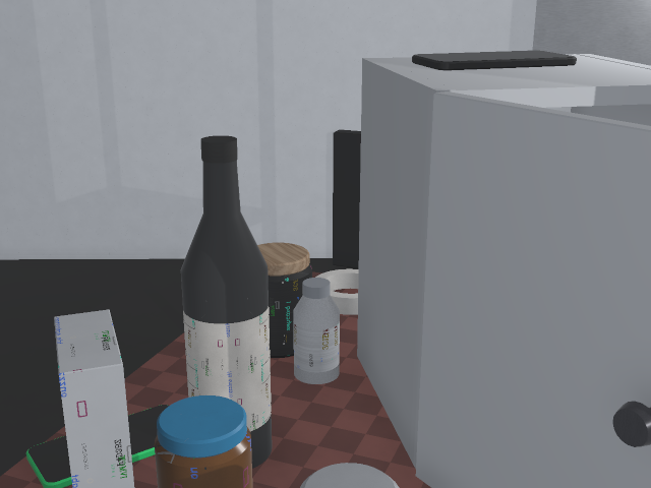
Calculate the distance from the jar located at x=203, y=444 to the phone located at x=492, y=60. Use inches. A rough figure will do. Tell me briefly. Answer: Estimated: 17 inches.
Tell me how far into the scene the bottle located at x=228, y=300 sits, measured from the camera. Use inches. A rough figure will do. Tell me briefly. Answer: 26 inches from the camera.
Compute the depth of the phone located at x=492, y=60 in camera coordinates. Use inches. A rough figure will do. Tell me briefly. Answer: Approximately 29 inches.
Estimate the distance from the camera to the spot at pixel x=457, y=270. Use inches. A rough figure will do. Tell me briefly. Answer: Roughly 24 inches.
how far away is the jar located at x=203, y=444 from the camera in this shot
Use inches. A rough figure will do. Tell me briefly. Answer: Roughly 23 inches from the viewpoint.
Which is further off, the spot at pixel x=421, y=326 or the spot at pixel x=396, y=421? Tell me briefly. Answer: The spot at pixel x=396, y=421.
